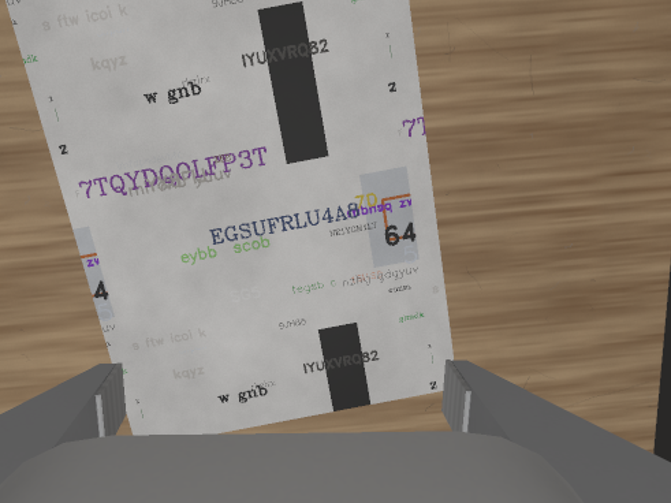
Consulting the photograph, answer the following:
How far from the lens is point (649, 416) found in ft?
1.171

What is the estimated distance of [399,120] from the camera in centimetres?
28.9

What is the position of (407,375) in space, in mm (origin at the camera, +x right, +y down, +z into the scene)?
(45, 79, 330)

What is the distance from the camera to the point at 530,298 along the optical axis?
32.6 centimetres

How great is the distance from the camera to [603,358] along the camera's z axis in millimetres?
342

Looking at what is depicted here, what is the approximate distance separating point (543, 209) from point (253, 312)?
0.185 meters

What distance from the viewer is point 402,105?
0.287 metres

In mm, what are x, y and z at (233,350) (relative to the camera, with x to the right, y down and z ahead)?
(-64, 61, 312)

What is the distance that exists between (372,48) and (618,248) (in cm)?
19.3

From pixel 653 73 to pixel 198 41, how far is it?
0.841 feet

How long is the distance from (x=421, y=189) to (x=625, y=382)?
0.190m

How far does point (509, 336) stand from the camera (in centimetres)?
33.1

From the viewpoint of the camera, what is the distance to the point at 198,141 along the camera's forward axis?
0.914 feet

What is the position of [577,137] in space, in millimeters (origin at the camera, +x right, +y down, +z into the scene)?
(140, -66, 303)

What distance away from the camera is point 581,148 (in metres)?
0.305

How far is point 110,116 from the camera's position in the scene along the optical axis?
0.270m
